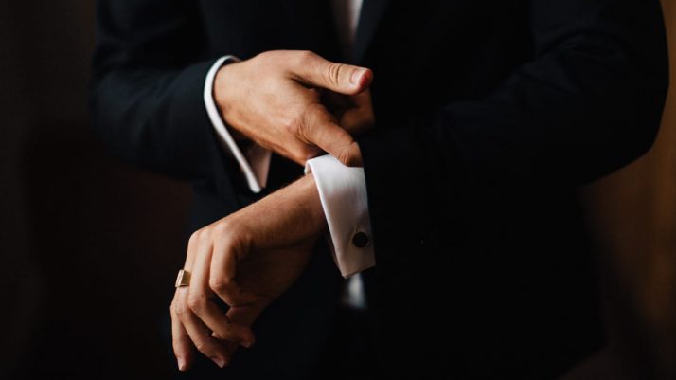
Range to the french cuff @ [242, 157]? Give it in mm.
It's about 848 millimetres away.
